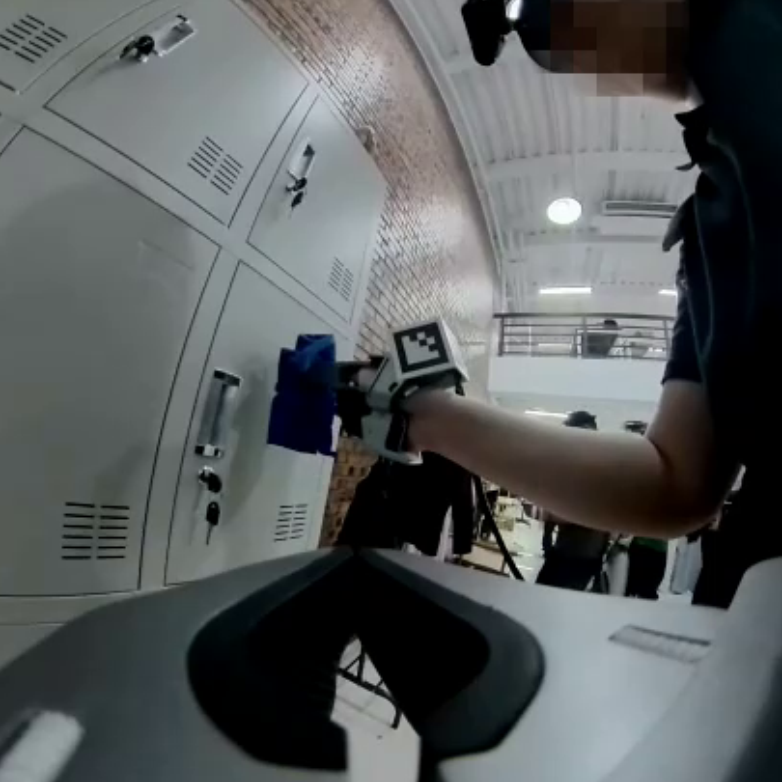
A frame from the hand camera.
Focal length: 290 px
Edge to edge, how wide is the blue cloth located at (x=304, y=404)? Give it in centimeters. 8 cm
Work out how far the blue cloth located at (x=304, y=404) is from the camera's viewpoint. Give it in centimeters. 37 cm
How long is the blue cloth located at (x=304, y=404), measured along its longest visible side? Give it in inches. 6 in
